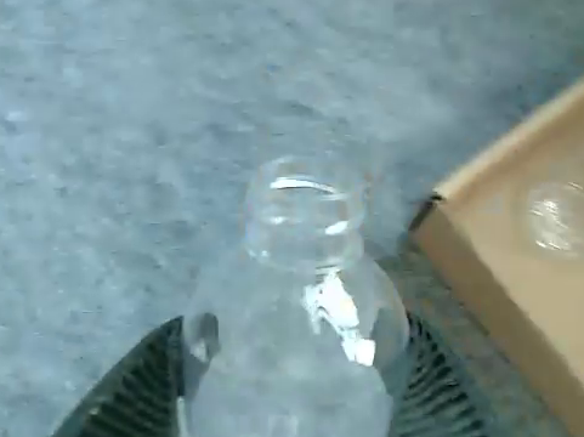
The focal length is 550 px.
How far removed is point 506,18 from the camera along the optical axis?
0.911ft

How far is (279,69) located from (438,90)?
0.250 ft

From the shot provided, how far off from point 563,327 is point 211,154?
0.163 m

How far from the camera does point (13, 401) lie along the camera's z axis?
0.198m

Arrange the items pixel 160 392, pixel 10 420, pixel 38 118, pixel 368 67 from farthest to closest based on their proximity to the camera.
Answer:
pixel 368 67, pixel 38 118, pixel 10 420, pixel 160 392

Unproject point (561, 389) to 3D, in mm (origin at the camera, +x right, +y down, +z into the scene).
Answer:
(95, 60, 191)

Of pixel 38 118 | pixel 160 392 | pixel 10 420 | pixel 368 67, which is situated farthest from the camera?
pixel 368 67

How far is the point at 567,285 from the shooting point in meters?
0.226

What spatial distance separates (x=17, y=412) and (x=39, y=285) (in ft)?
0.150

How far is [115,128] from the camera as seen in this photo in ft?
0.791

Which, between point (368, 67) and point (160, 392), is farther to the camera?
point (368, 67)

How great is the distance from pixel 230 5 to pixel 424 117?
109 mm

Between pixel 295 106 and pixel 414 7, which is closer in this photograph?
pixel 295 106

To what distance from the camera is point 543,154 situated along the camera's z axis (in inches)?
9.76

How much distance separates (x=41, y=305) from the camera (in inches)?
8.31

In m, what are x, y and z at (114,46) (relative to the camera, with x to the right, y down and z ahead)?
(-0.081, -0.079, 0.256)

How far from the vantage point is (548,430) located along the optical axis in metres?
0.205

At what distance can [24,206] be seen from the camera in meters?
0.225

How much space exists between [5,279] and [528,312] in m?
0.192

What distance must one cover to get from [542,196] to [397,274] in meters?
0.077

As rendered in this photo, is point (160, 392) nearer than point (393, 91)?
Yes

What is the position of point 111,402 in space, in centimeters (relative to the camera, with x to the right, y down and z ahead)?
(-2.9, 3.0, 8.9)

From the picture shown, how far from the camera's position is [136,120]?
0.243m
